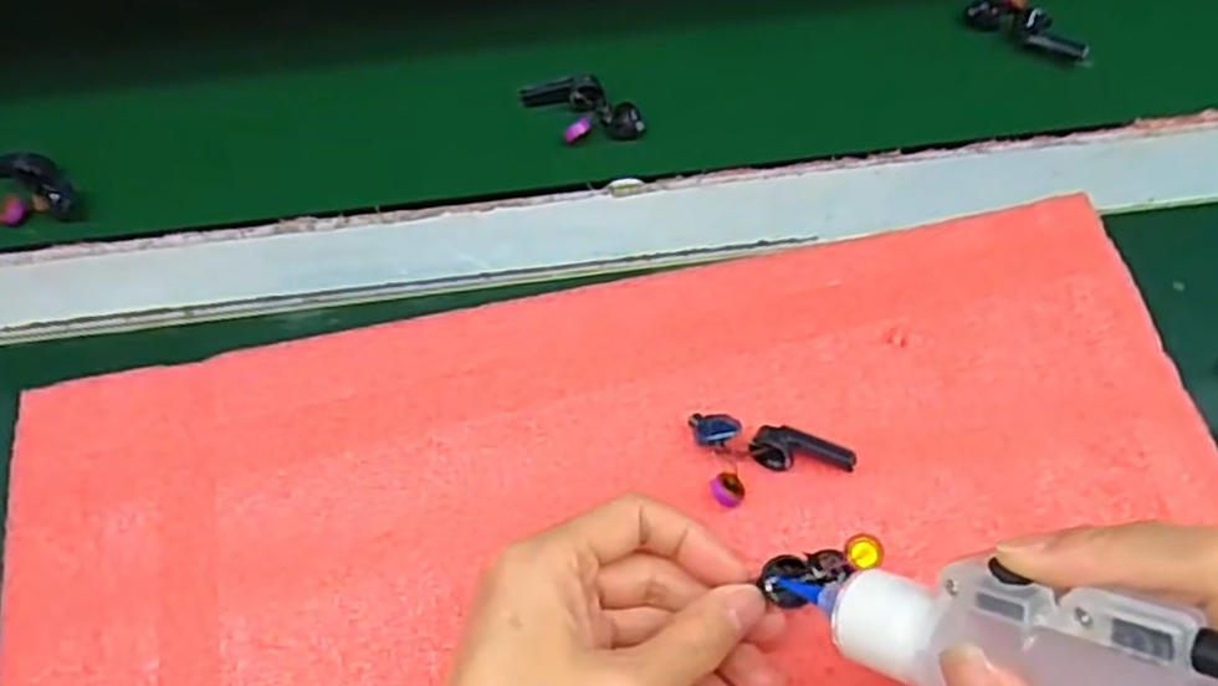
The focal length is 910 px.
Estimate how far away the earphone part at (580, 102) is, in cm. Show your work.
Edges: (519, 91), (646, 130)
True span ≈ 5.7 cm
Span in pixels = √((646 - 519)² + (130 - 91)²) = 133 px
Depth = focal length × true span / span in pixels = 910 × 5.7 / 133 = 39.0 cm
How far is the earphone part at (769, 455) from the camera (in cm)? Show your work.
Edges: (701, 447), (846, 447)
True span ≈ 4.9 cm
Span in pixels = 846 - 701 = 145 px
Depth = focal length × true span / span in pixels = 910 × 4.9 / 145 = 30.8 cm
